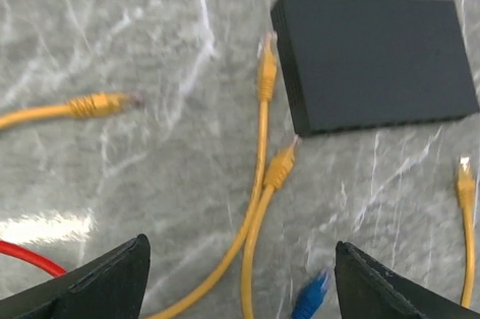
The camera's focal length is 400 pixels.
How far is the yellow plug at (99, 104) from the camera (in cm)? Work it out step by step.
Actual size: about 4.2 cm
Opposite edges: (70, 107), (142, 100)
Size in the image = sqrt((142 - 70)^2 + (107 - 100)^2) = 72 px
Depth = focal length * actual size / size in the image = 400 * 4.2 / 72 = 23.3 cm
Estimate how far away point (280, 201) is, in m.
0.277
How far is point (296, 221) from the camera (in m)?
0.279
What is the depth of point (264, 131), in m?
0.269
